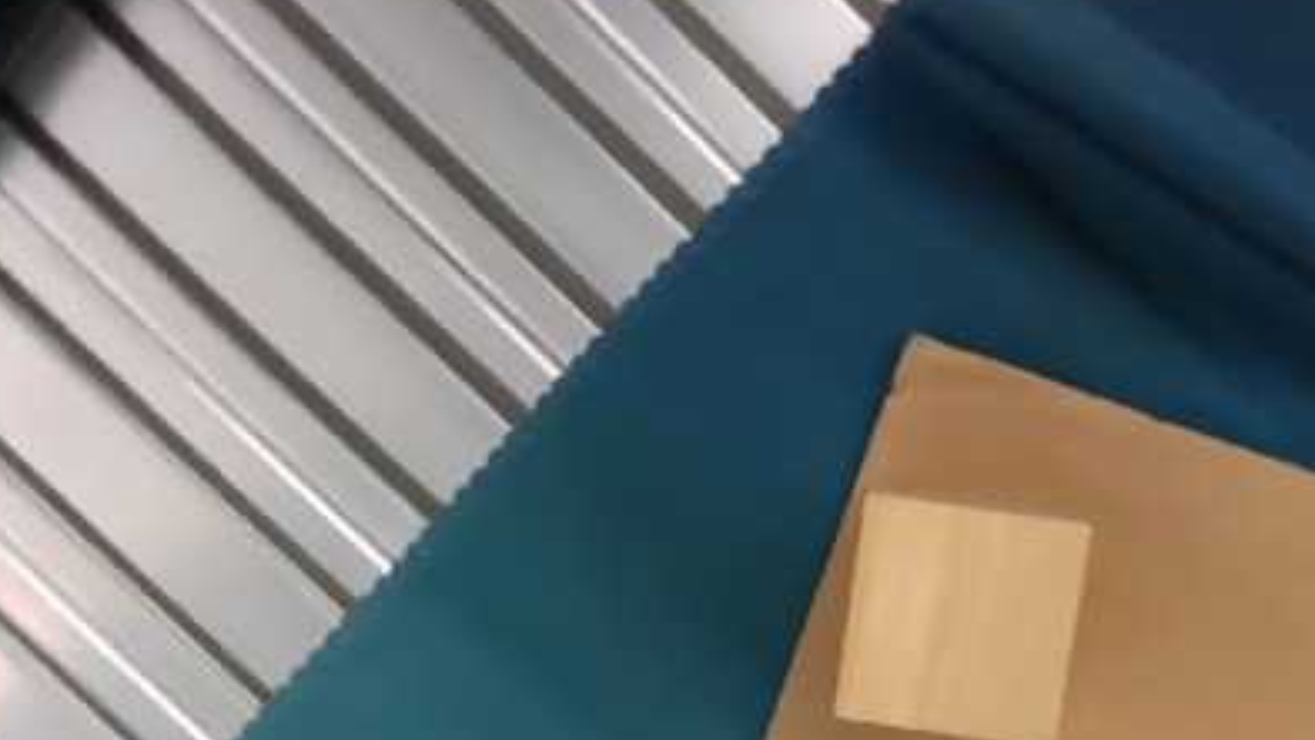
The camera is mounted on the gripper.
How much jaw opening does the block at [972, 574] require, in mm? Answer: It measures about 58 mm.
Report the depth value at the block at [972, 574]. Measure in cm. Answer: 39.4 cm or so.
